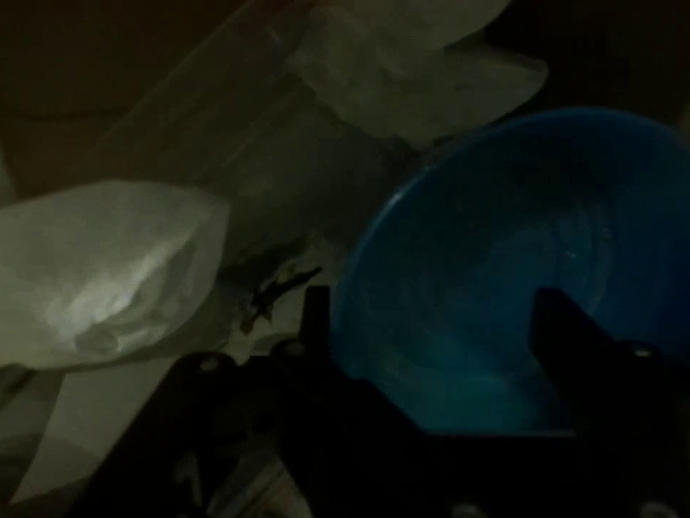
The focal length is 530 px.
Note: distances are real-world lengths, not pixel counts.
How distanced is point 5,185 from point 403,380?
13.9 centimetres

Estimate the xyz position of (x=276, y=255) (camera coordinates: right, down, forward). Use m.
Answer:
(-0.024, -0.001, 0.183)

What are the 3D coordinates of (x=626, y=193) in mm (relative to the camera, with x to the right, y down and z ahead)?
(86, -20, 164)

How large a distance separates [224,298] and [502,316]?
0.103 meters

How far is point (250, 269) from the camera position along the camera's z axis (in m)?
0.178

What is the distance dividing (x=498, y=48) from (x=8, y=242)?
0.154 m

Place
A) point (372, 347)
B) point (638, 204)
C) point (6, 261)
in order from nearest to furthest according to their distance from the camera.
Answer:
point (6, 261)
point (638, 204)
point (372, 347)

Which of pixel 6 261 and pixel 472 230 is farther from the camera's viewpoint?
pixel 472 230

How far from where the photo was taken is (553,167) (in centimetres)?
16.8

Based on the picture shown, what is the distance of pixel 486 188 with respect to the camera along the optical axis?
0.571ft

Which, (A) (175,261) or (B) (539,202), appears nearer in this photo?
(A) (175,261)

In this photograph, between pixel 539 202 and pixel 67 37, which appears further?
pixel 539 202

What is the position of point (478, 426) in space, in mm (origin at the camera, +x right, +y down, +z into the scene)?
(50, 62, 198)

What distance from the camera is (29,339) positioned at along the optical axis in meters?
0.116

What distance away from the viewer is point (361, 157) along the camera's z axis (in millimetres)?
189

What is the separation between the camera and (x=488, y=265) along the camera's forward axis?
19.1 cm

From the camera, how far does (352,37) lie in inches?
6.26

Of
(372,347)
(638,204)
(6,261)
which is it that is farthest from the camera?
(372,347)

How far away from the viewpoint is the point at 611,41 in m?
0.162

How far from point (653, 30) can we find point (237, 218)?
0.439ft

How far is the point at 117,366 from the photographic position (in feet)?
0.546

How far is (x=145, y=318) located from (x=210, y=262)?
0.068ft

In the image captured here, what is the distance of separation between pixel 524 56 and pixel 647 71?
0.037 m
